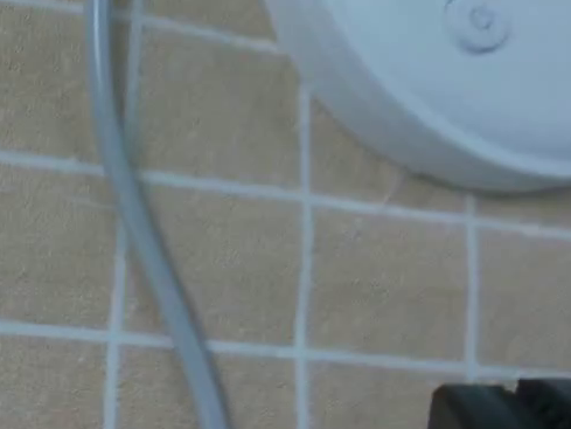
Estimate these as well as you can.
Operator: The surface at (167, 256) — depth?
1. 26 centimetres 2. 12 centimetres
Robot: 1. 26 centimetres
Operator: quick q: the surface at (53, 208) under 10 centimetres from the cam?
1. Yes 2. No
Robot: 2. No
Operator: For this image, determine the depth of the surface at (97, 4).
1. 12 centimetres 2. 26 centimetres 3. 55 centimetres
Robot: 2. 26 centimetres
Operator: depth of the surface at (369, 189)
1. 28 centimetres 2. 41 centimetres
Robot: 1. 28 centimetres
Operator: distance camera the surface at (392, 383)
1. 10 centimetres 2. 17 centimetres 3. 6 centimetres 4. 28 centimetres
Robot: 4. 28 centimetres
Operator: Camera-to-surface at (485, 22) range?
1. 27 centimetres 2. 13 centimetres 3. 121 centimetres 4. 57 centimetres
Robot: 1. 27 centimetres
